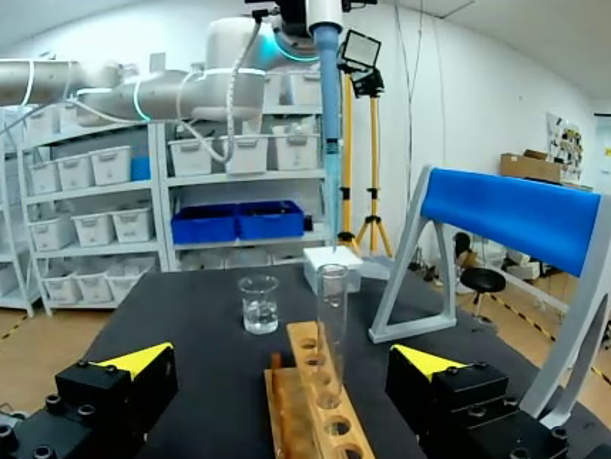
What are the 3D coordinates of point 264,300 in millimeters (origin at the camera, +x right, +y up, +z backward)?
(-64, -109, -456)

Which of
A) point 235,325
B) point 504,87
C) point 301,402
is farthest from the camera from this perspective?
point 504,87

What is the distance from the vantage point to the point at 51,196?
155.1 cm

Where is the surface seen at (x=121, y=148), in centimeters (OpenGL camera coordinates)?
(-112.5, 51.6, -156.7)

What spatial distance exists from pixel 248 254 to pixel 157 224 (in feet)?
2.297

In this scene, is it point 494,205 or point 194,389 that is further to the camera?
point 194,389

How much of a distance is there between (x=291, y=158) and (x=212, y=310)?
56.87 inches

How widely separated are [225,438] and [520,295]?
8.850 ft

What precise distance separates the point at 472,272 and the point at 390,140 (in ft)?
4.429

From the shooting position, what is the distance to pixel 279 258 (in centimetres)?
231.2

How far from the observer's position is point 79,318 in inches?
68.61

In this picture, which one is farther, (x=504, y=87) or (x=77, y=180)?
(x=504, y=87)

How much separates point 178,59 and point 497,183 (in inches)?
98.81

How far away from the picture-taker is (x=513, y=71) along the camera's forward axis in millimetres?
2630

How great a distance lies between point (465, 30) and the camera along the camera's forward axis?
242.7cm

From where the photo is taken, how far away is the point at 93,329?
1623 mm

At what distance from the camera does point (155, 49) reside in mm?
1940

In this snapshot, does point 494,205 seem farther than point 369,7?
No

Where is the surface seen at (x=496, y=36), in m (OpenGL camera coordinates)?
(2.249, 2.248, -2.413)

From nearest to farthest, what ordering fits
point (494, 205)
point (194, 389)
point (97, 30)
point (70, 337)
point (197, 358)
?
1. point (494, 205)
2. point (194, 389)
3. point (197, 358)
4. point (70, 337)
5. point (97, 30)

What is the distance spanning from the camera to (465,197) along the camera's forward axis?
0.318 metres

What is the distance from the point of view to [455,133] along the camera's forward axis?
263.3 centimetres

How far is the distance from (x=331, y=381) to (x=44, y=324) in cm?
250.8
